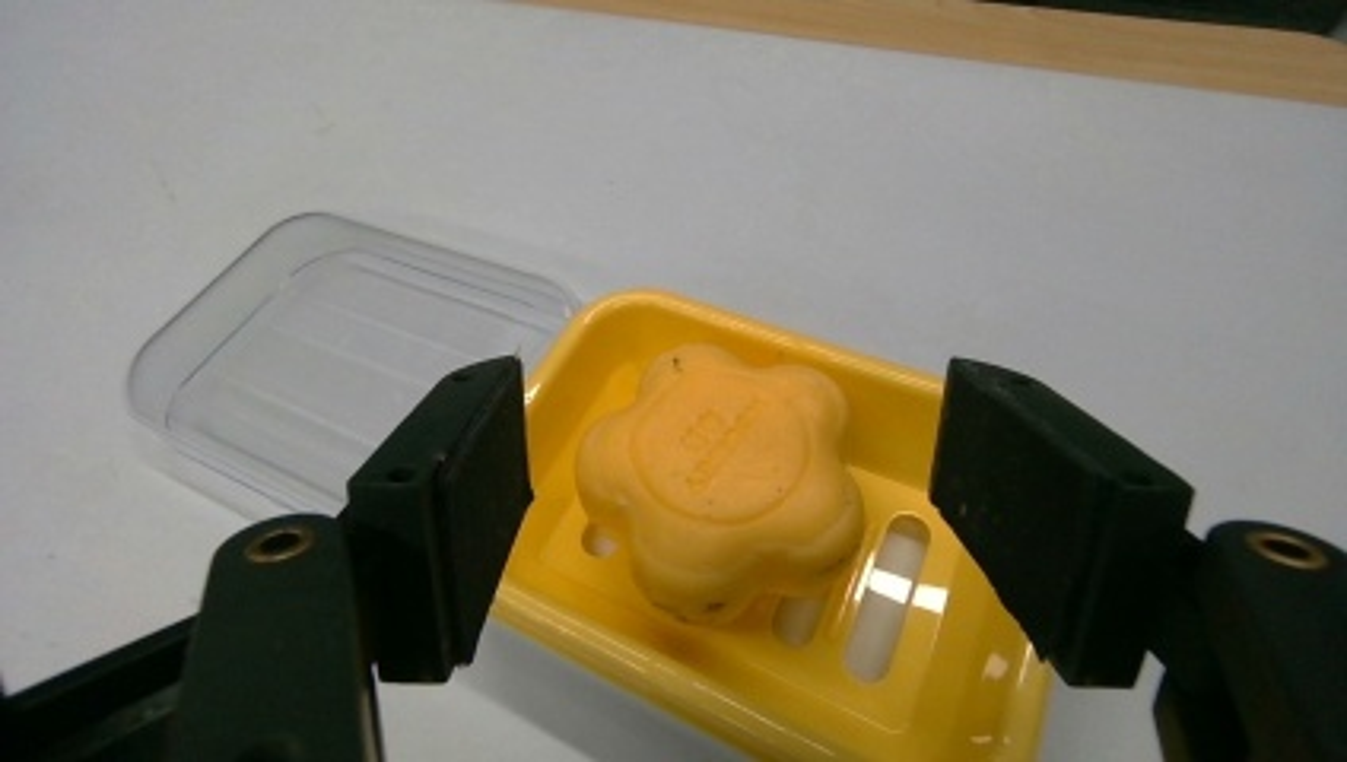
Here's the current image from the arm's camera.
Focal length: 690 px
To pick up the orange soap, how wide is it across? Round it.
Answer:
My estimate is 6 cm.
What distance separates the yellow soap dish from the camera? Round it.
Answer:
16 cm, roughly.
Straight-line distance, the yellow soap dish located at (891, 633) to the orange soap located at (722, 484)? Round it.
Answer:
6 cm or so.
